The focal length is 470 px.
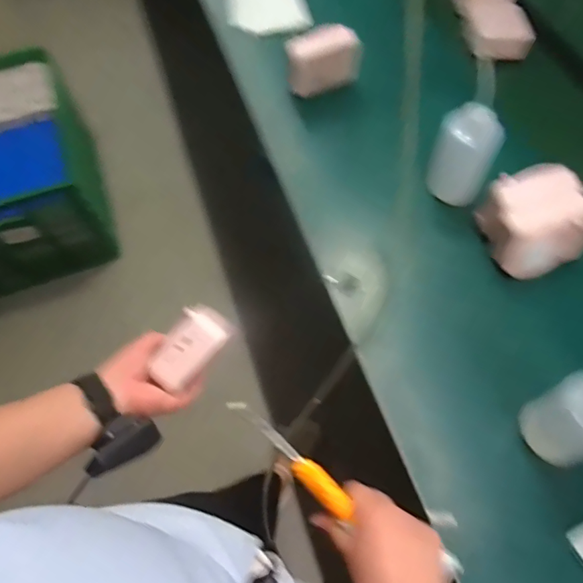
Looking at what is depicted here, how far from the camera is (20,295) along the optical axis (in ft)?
5.068

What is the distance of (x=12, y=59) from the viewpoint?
1.566 m

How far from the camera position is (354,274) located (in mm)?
744

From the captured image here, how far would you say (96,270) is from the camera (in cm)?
158.0

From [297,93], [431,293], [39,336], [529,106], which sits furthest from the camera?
[39,336]

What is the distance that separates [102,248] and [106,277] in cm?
10.2

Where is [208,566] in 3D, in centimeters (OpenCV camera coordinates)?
(-5.2, 17.1, 29.2)

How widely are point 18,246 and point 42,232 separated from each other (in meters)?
0.086

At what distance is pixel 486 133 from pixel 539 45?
0.426 meters

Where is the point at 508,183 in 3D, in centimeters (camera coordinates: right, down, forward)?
(32.2, -16.0, 69.8)

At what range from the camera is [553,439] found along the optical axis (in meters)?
0.555

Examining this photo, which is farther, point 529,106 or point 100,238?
point 100,238

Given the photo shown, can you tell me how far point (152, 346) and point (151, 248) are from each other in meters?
1.117

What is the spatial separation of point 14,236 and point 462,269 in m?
1.251

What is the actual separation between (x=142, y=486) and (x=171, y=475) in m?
0.040

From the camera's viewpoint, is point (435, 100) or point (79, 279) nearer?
point (435, 100)

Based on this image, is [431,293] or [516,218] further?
[431,293]

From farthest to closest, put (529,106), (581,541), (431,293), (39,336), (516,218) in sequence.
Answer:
(39,336) → (529,106) → (431,293) → (516,218) → (581,541)

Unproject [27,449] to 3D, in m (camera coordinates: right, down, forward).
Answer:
(-0.238, 0.142, 0.425)

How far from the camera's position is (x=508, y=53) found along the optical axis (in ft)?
3.062

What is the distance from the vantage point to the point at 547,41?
3.103ft

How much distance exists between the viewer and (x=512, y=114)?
1.030 meters

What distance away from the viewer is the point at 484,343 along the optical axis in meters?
0.699
